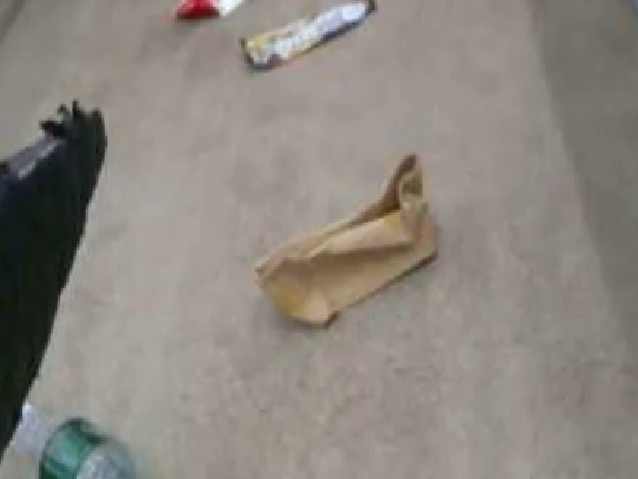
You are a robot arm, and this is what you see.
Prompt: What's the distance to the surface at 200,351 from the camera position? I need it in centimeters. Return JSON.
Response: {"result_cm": 74.6}

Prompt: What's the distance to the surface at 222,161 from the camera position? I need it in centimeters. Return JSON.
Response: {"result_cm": 93.0}

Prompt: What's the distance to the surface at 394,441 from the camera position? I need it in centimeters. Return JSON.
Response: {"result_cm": 61.9}

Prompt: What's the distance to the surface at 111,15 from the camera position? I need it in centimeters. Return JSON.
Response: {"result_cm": 128.6}

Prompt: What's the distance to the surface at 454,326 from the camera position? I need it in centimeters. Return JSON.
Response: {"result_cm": 67.0}

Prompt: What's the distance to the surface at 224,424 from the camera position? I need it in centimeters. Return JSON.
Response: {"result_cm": 68.3}

